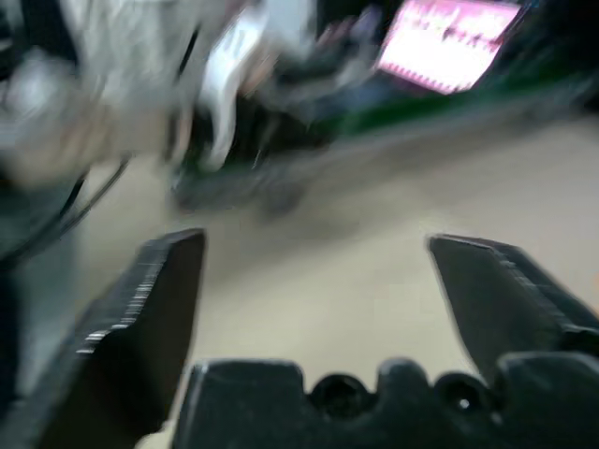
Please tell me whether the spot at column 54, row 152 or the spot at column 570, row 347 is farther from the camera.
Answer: the spot at column 54, row 152
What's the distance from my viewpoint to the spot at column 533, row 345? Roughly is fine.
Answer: ~7 cm
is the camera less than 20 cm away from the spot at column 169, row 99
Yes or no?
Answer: no
